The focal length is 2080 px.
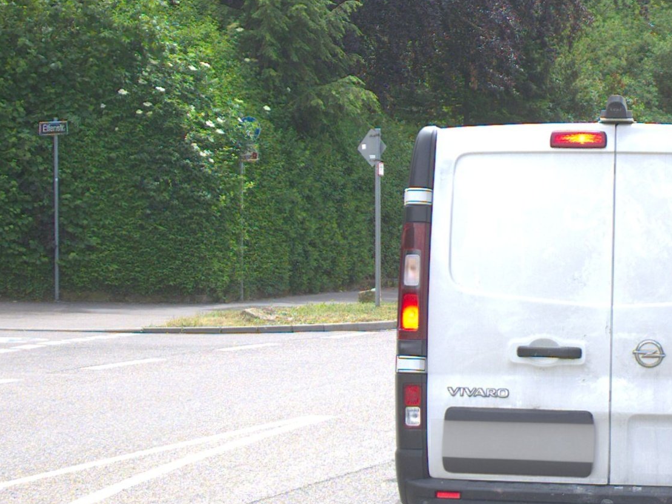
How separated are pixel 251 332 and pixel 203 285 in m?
5.52

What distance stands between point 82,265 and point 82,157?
1.67 metres

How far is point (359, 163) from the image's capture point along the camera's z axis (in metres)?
37.9

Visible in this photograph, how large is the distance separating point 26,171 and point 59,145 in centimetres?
65

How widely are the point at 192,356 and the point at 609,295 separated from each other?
15.4m

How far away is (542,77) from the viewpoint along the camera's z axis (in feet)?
159

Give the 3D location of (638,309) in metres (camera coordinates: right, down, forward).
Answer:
(1.20, 0.23, 8.22)

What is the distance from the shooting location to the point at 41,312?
3049 centimetres

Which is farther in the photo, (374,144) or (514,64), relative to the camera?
(514,64)

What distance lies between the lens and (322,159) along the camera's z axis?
36.4 metres

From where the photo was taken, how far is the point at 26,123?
32.3 meters

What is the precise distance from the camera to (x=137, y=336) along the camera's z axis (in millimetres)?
26575

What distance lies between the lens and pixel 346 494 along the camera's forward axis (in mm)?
11406

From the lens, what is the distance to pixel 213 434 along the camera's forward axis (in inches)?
563

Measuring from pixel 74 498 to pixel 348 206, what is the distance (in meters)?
26.6

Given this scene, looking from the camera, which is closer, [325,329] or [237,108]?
[325,329]

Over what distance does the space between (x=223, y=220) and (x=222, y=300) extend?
1288 mm

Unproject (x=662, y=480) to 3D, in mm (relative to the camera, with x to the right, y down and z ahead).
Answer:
(1295, 902, 8191)

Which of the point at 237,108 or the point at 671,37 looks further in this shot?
the point at 671,37

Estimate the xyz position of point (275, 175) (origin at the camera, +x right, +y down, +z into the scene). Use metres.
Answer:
(-1.02, -1.28, 34.99)

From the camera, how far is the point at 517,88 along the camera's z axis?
134 feet

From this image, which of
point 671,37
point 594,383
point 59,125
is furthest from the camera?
point 671,37

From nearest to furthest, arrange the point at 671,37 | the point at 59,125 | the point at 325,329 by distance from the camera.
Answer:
the point at 325,329
the point at 59,125
the point at 671,37
